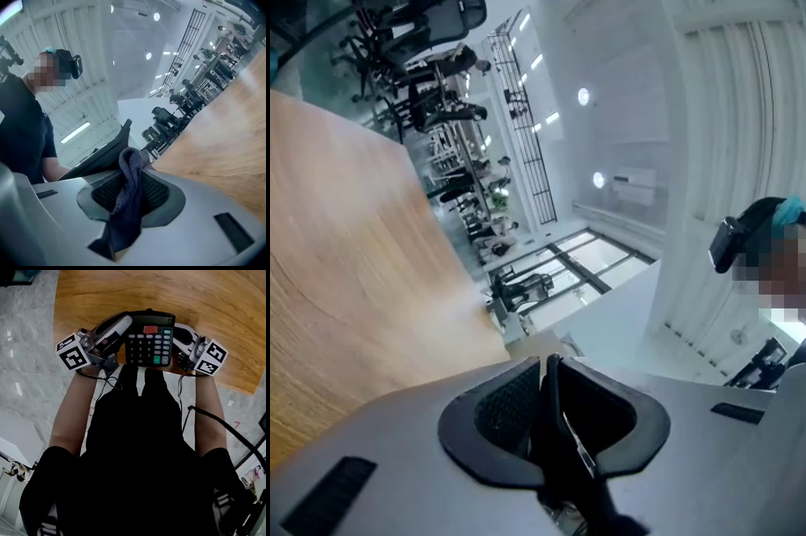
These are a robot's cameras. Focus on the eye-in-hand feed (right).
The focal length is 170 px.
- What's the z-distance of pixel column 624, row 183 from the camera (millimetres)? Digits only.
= 4966
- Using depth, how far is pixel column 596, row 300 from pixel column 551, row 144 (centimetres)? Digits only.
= 599.7
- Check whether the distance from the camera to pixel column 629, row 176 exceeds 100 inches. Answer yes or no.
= Yes
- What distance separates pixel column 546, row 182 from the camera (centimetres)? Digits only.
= 651.7
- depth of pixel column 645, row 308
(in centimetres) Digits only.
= 304.5
